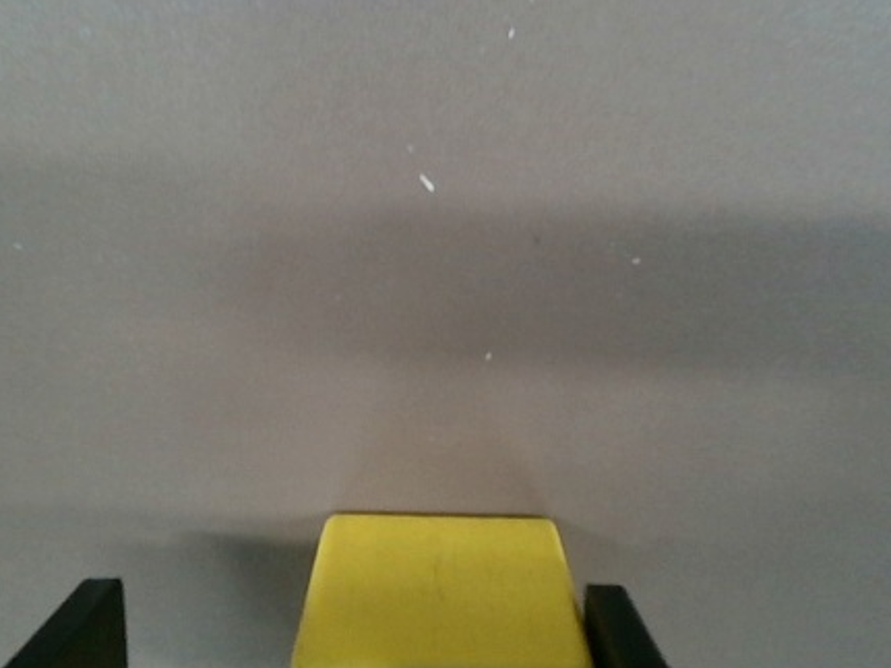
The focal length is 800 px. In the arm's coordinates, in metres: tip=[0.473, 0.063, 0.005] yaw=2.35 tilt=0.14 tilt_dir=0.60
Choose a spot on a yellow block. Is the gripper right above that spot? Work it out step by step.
Yellow block: pixel (441, 654)
Going straight down, the gripper lands at: (361, 606)
Offset right in the picture ≈ 0.015 m
Offset up in the picture ≈ 0.014 m (as if seen from straight overhead; perspective puts the point's pixel below the landing spot)
Picture right, in the arm's axes = (cos(yaw), sin(yaw)) = (cos(2.35), sin(2.35)) = (-0.703, 0.711)
Picture up, in the arm's axes = (-sin(yaw), cos(yaw)) = (-0.711, -0.703)
Move = offset right × picture right + offset up × picture up = 0.015 × (-0.703, 0.711) + 0.014 × (-0.711, -0.703) = (-0.020, 0.001) m
Goal = tip + move = (0.473, 0.063) + (-0.020, 0.001) = (0.453, 0.064) m
Distance to move = √((-0.020)² + 0.001²) = 0.02002 m
Lined up (within 0.02 m)? 0.02002 ≥ 0.02, so no
